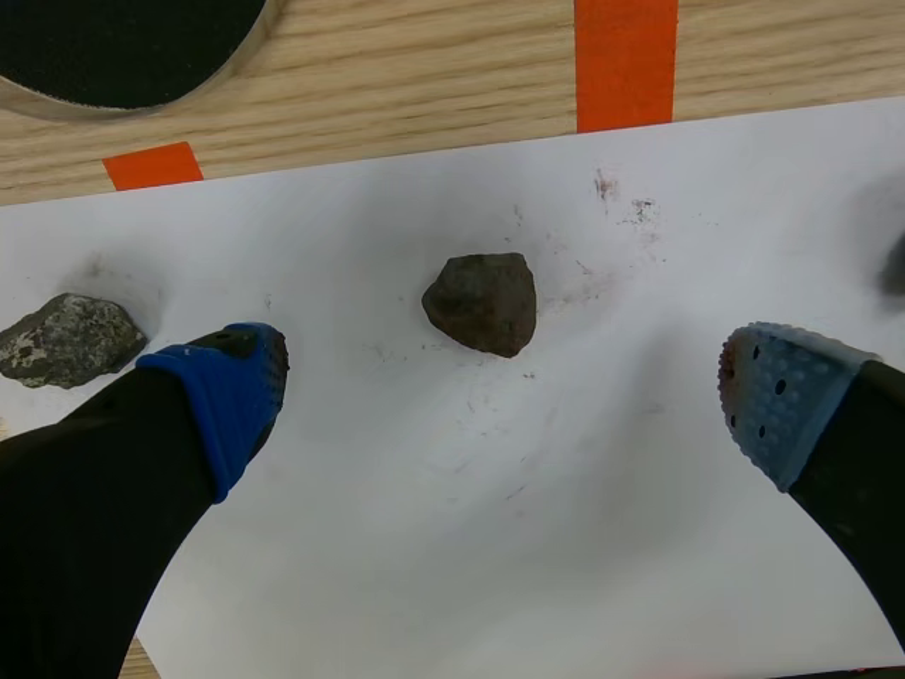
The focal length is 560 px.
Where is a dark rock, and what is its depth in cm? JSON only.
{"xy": [79, 338], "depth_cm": 12.3}
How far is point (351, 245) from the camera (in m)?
0.129
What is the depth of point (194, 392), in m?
0.085
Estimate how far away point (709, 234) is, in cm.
12.9
